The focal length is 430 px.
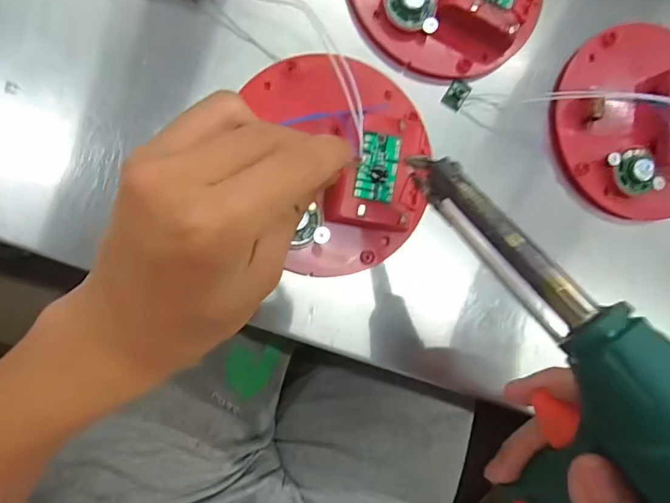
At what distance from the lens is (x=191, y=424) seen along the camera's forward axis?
33.6cm

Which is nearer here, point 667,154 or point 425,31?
point 425,31

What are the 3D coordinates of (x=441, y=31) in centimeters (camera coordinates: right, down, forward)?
(6.0, -12.7, 26.9)

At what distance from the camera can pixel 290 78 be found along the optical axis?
24.8 centimetres

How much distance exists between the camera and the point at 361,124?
0.234 metres

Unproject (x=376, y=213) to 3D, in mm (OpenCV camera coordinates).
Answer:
(20, -19, 237)

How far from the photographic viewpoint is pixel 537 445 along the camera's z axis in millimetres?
215

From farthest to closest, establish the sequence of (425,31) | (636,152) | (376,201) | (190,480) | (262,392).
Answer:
(262,392), (190,480), (636,152), (425,31), (376,201)

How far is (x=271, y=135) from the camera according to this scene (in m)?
0.172

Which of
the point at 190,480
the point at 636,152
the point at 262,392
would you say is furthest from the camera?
the point at 262,392

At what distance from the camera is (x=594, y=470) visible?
0.165 metres

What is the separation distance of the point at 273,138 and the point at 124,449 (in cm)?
28.5

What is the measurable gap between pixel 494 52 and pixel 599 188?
107mm

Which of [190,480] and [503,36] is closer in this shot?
[503,36]

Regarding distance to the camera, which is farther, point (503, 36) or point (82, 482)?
point (82, 482)

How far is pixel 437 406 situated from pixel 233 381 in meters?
0.192

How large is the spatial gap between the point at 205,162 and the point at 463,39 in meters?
0.189

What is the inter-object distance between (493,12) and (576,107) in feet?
0.256

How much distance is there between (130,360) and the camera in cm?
17.2

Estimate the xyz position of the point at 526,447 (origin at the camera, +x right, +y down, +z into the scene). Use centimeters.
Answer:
(9.4, 9.9, 21.9)

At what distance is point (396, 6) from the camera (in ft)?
0.850

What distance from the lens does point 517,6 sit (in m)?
0.267

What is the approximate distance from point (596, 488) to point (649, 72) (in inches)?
10.39
